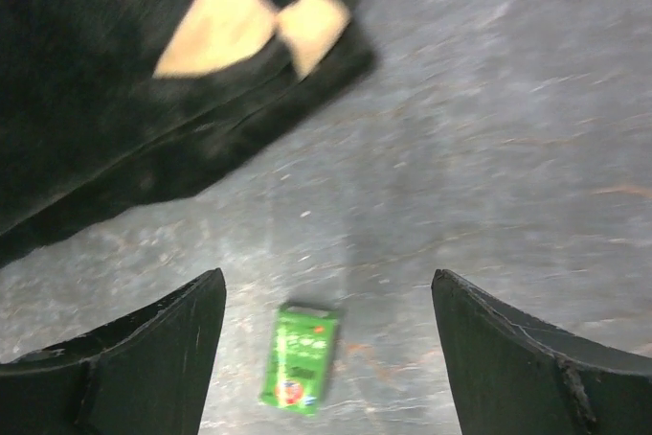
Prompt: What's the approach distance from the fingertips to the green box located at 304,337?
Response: approximately 0.8 in

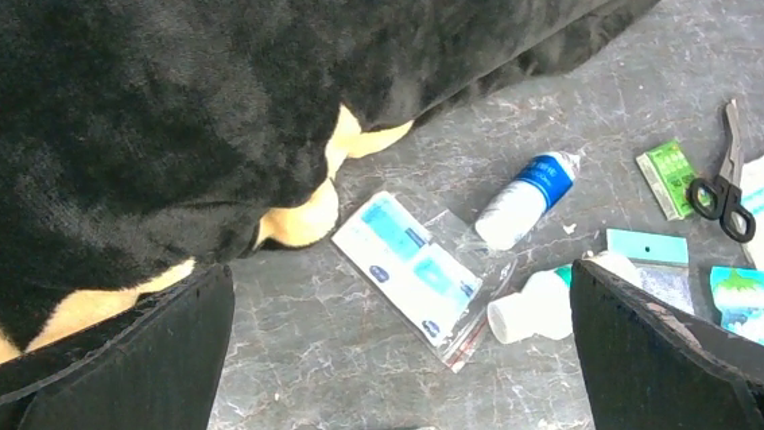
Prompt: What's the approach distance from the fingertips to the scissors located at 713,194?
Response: approximately 8.3 in

